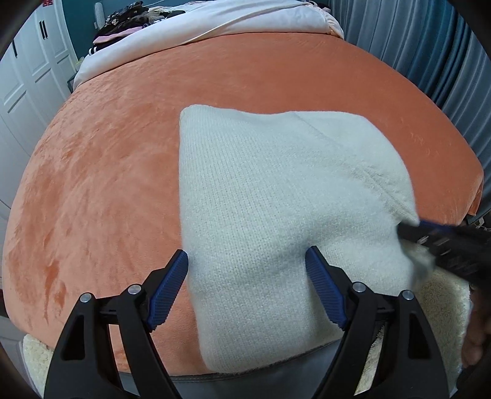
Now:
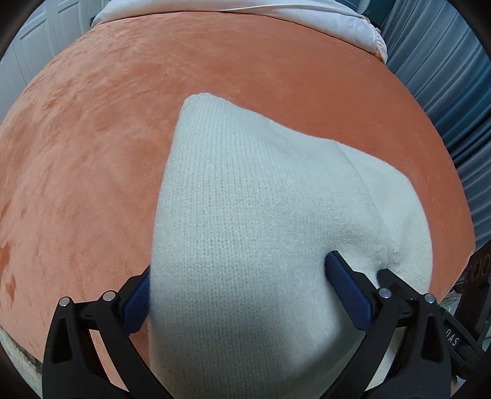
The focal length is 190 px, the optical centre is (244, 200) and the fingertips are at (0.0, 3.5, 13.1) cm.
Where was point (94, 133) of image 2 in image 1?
[118, 160]
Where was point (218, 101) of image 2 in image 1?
[202, 107]
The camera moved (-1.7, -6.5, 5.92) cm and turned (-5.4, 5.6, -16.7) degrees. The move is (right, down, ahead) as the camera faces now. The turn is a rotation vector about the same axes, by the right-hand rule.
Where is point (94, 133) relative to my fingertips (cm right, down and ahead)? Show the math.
Match in image 1: (118, 160)
Lens distortion: large, but it has little effect on this depth
Corrected for the turn = (118, 160) rotated by (5.4, -5.6, 16.7) degrees = (106, 96)
Shift in y = 96 - 133 = -37 px
Pixels from centre = 96 - 200 = -104 px
Depth = (focal length * move down - pixels from centre * move ahead) / shift = (190 * (-6.5) - (-104) * 5.92) / (-37) = (-1235 - (-615.68)) / (-37) = -619.32 / (-37) = 16.7 cm
Right of the camera ≈ -18.4 cm
Down from the camera ≈ -8.2 cm
Offset = (right, down, depth) - fingertips = (-18.4, -8.2, 16.7) - (0.0, 3.5, 13.1) = (-18.4, -11.7, 3.6) cm
If I closed now, would that point be between the fingertips? no
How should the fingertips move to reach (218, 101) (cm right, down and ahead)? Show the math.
Match in image 1: (202, 107)
Lens distortion: too large to triangulate
Depth ≈ 15.3 cm
Right of the camera ≈ -2.4 cm
Down from the camera ≈ -8.8 cm
Offset = (right, down, depth) - fingertips = (-2.4, -8.8, 15.3) - (0.0, 3.5, 13.1) = (-2.4, -12.3, 2.2) cm
If I closed now, would that point be between the fingertips? no
